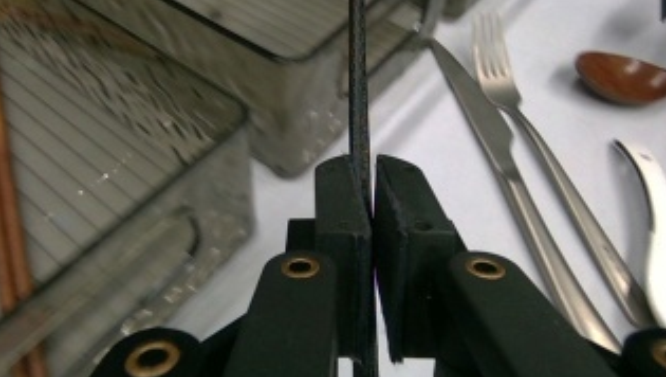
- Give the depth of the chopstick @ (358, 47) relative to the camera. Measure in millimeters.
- 123 mm.
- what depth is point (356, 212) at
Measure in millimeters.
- 81 mm.
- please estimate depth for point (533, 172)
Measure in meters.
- 0.246 m.
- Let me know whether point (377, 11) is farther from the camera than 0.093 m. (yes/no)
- Yes.
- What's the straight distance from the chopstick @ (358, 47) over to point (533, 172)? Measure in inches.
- 6.4 in.
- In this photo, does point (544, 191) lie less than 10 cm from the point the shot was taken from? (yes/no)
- No.
